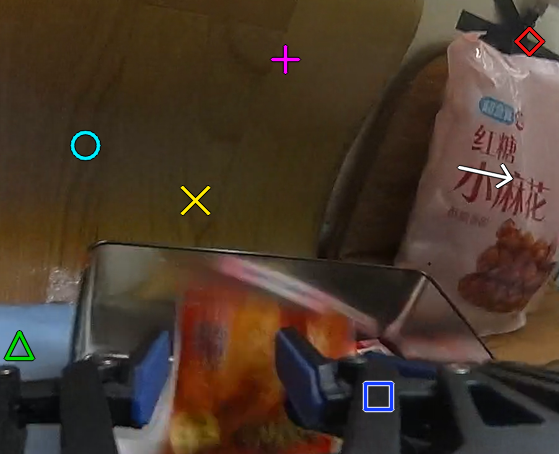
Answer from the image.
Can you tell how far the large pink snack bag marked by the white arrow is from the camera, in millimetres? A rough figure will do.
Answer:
316 mm
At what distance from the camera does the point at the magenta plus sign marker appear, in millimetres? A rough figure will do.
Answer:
269 mm
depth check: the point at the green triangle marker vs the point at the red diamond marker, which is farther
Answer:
the point at the red diamond marker
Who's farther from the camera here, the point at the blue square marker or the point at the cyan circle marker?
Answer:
the point at the cyan circle marker
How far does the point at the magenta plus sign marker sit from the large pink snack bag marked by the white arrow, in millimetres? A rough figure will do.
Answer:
189 mm
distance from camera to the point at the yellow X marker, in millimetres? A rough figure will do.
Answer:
317 mm
